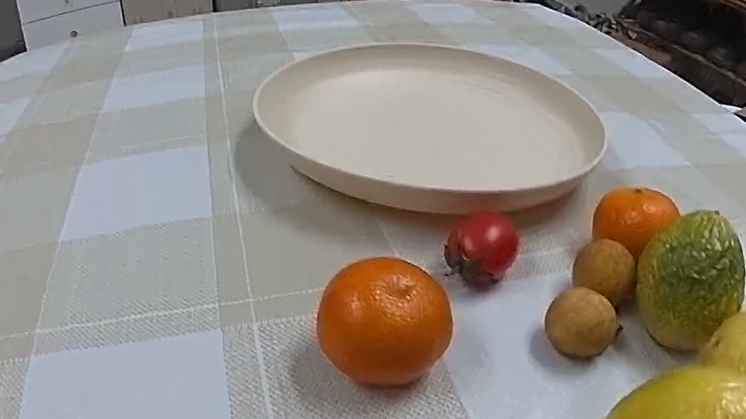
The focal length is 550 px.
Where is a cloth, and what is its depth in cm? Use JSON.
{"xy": [91, 247], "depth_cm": 27.4}
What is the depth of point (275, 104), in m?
0.355
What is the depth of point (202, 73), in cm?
46.8
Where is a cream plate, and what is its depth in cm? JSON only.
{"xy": [407, 127], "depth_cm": 35.9}
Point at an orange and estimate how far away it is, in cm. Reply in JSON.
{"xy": [382, 314], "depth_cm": 18.6}
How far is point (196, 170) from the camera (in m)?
0.332
